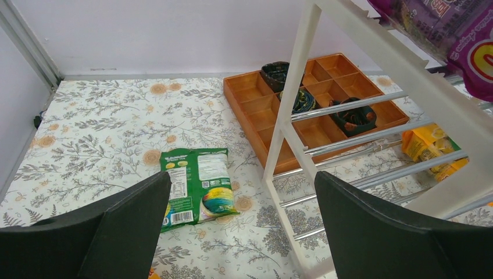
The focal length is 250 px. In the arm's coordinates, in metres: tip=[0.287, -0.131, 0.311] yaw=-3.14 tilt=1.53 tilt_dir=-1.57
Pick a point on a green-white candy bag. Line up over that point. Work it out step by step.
Green-white candy bag: pixel (198, 188)
Spot straight below the gripper: (230, 271)
Error right in the image ≈ -0.061 m
Error up in the image ≈ 0.125 m
Image right, in the arm's axes = (cos(yaw), sin(yaw)) = (cos(-3.14), sin(-3.14)) = (-1.000, -0.002)
Image up, in the arm's axes = (-sin(yaw), cos(yaw)) = (0.002, -1.000)
Move = error right × image right + error up × image up = -0.061 × (-1.000, -0.002) + 0.125 × (0.002, -1.000) = (0.061, -0.125) m
New position = tip + move = (0.287, -0.131) + (0.061, -0.125) = (0.348, -0.256) m
Distance to move = √(0.061² + (-0.125)²) = 0.139 m
Lined up before moving (within 0.02 m)? 0.139 ≥ 0.02, so no
